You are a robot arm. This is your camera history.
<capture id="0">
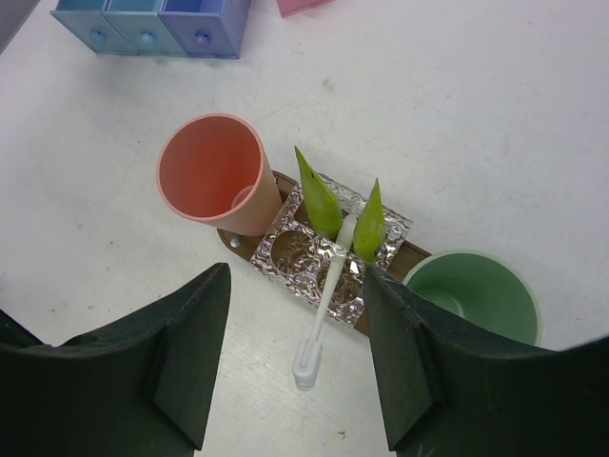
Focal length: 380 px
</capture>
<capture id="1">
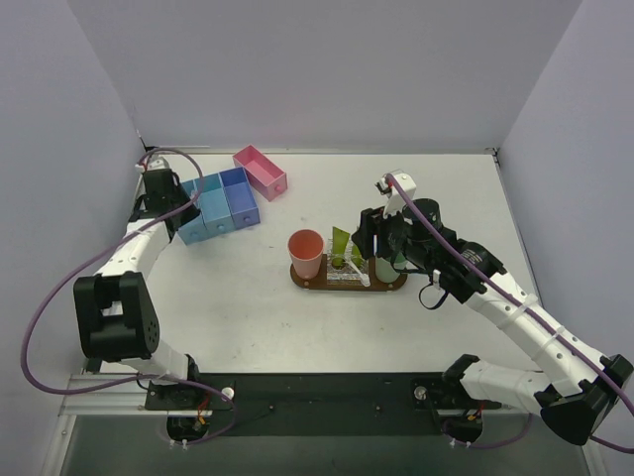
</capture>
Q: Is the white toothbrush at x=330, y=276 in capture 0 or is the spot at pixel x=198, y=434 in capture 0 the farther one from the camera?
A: The white toothbrush at x=330, y=276 in capture 0.
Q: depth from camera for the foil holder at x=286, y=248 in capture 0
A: ~311 millimeters.
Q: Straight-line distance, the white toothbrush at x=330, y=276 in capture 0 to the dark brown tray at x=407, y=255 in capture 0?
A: ~108 millimeters.
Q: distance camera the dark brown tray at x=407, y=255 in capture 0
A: ~369 millimeters.
